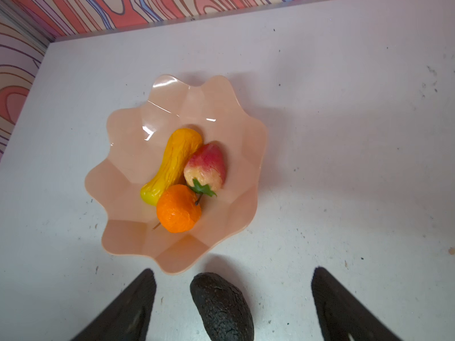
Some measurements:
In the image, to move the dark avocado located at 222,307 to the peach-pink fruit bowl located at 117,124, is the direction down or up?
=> up
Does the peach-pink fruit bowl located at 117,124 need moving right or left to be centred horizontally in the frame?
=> right
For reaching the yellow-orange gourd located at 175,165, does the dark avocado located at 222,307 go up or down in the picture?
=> up
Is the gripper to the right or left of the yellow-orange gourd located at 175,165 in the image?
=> right
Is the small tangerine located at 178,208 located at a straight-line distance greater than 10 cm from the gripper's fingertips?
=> Yes
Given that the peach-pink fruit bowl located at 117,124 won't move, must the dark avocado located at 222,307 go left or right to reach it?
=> left
